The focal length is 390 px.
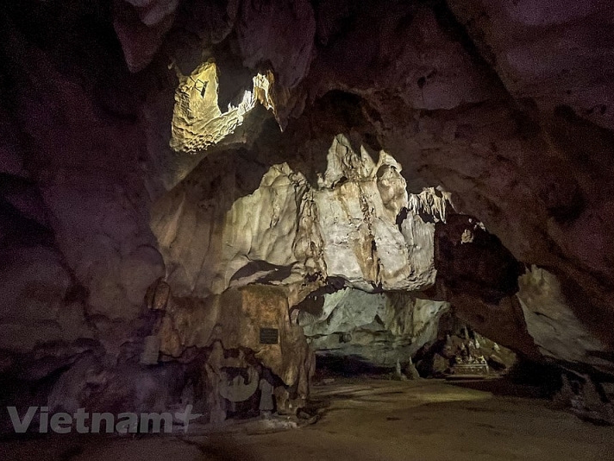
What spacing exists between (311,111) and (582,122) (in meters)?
3.96

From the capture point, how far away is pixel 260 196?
23.4 ft

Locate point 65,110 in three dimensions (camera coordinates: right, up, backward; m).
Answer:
(-2.72, 1.34, -4.48)

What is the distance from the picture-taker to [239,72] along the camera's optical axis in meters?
5.18

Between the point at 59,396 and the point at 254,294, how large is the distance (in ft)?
10.9

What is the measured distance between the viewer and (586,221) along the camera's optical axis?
4.13 metres

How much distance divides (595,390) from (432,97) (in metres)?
5.81

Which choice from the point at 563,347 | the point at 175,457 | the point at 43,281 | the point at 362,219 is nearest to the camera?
the point at 175,457

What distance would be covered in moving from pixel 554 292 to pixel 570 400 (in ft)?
9.83

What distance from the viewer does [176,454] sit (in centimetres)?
431

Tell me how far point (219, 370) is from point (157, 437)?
4.77 feet

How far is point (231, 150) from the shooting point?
6.41 meters

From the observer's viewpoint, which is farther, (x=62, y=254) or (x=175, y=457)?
(x=62, y=254)

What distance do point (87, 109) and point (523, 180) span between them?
16.9ft

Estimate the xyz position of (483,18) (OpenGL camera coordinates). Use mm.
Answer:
(1605, 1926, -3526)

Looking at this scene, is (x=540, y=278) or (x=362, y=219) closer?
(x=540, y=278)

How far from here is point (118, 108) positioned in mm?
4709

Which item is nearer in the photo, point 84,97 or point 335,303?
point 84,97

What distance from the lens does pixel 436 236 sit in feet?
25.6

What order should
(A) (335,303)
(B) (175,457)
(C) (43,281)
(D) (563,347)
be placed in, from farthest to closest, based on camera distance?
(A) (335,303) → (D) (563,347) → (C) (43,281) → (B) (175,457)

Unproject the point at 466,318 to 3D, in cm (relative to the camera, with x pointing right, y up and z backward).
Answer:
(345, -190, -842)

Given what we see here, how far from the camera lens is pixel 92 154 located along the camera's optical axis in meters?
4.83

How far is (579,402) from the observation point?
6.84m
